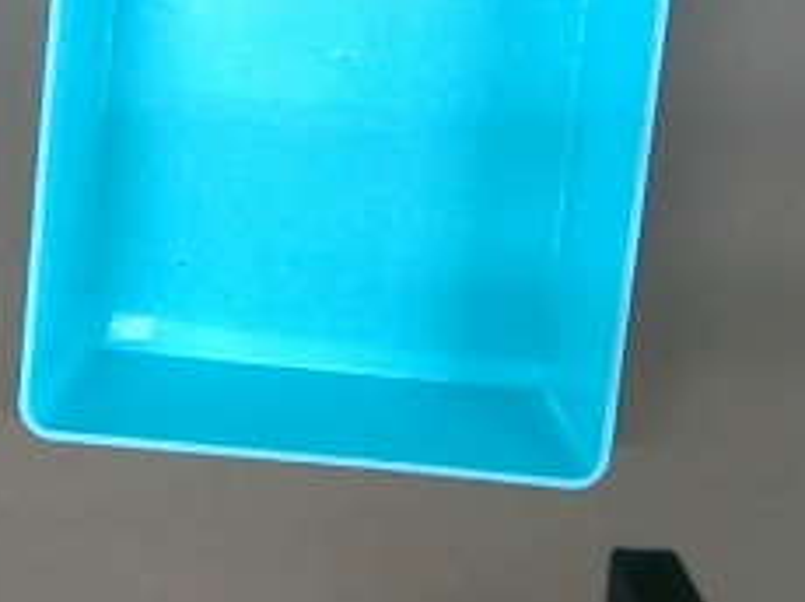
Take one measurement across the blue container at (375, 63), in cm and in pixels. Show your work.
Actual span ≈ 24.8 cm
Endpoints: (50, 32), (653, 90)
Span in pixels = √((653 − 50)² + (90 − 32)²) = 606 px
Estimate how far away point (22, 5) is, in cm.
63.2
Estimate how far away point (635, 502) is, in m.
0.659
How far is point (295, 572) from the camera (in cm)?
66.1
